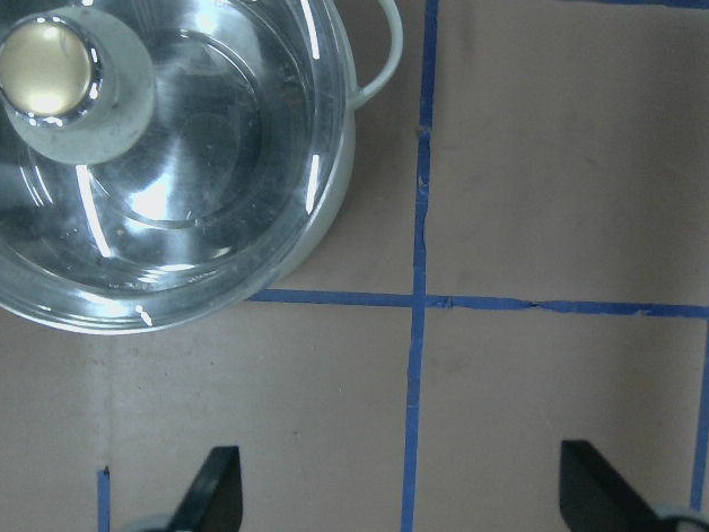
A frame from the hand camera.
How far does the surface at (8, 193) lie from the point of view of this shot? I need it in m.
about 0.31 m
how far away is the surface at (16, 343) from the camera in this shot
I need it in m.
about 0.41 m
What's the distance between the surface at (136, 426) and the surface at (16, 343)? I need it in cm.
about 11 cm
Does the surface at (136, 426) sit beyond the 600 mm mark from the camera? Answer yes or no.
no
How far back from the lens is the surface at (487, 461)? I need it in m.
about 0.42 m
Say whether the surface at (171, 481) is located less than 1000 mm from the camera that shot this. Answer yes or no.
yes
